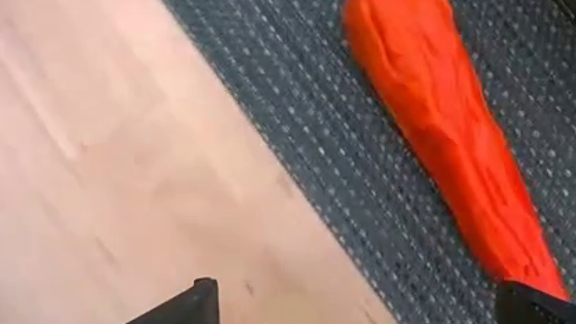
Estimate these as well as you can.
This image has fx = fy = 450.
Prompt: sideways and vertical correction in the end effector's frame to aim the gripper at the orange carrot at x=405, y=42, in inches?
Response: right: 0.7, up: 2.3

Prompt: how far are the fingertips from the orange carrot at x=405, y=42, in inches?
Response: 3.7

